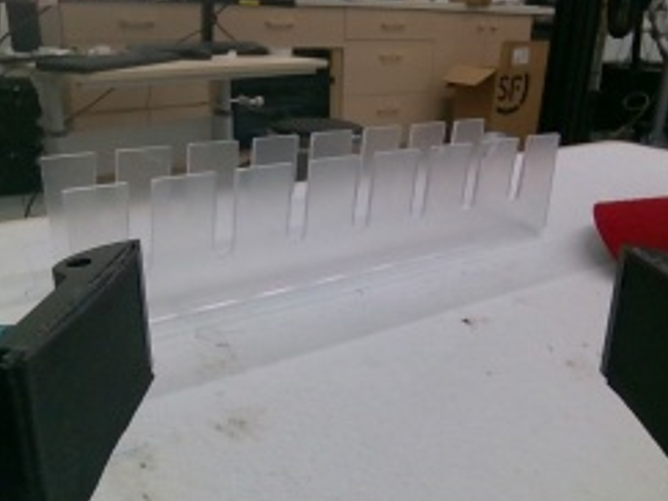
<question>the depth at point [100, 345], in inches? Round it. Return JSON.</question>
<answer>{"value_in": 3}</answer>
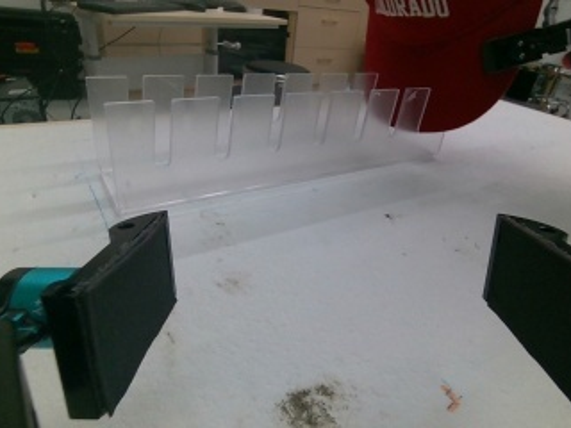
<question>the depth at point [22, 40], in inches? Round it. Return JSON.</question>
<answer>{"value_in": 87}</answer>
